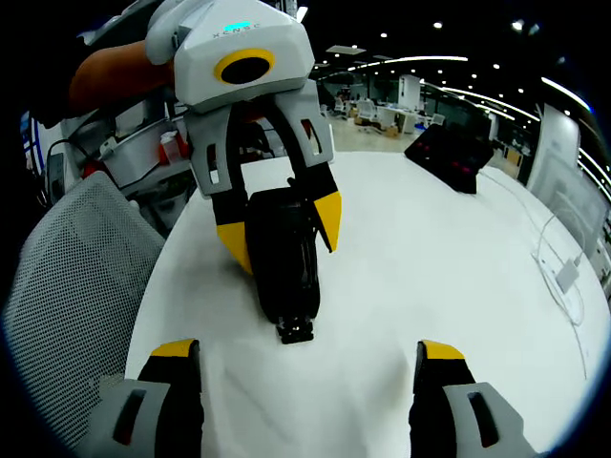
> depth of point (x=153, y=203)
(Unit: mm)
1202 mm.
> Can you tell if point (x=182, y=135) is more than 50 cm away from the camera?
Yes.
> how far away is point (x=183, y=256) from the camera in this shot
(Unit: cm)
21.8 cm.
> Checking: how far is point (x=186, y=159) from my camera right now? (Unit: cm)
91.7 cm.
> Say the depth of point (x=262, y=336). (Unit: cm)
14.4 cm.
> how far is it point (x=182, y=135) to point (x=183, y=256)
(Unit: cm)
109.8 cm.
